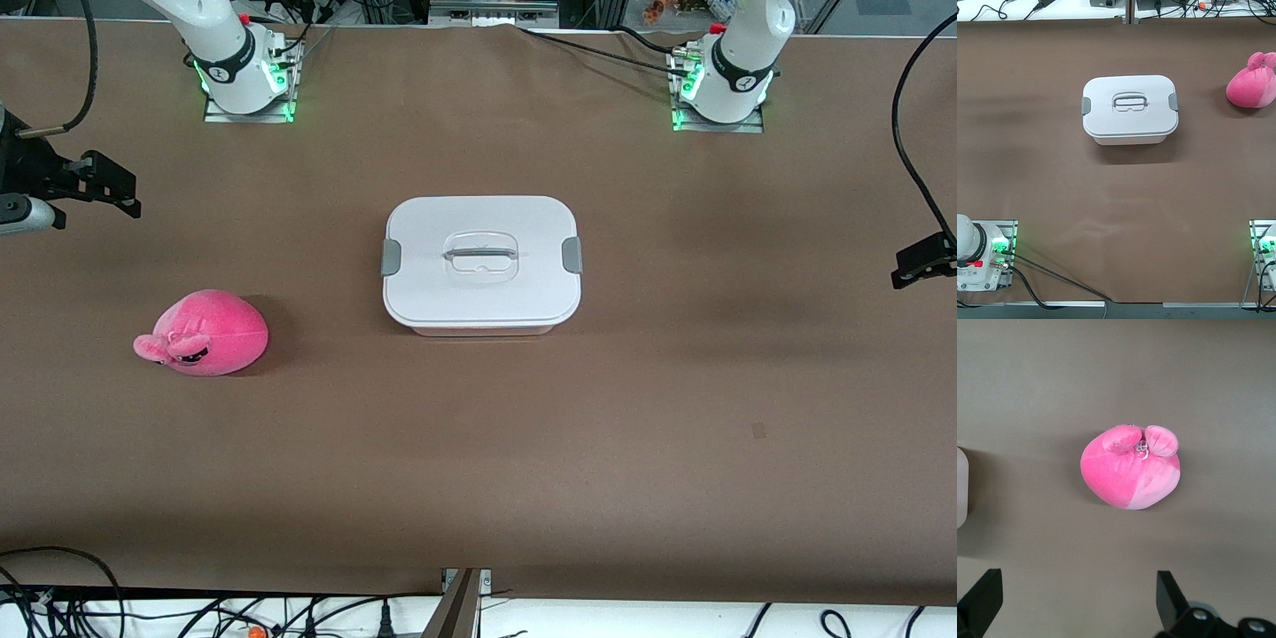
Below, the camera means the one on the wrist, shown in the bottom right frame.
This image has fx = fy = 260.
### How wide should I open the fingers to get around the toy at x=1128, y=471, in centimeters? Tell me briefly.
Edge to edge, the toy at x=1128, y=471 spans 18.0 cm.

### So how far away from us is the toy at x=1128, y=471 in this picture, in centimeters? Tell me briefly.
The estimated depth of the toy at x=1128, y=471 from the camera is 42.2 cm.

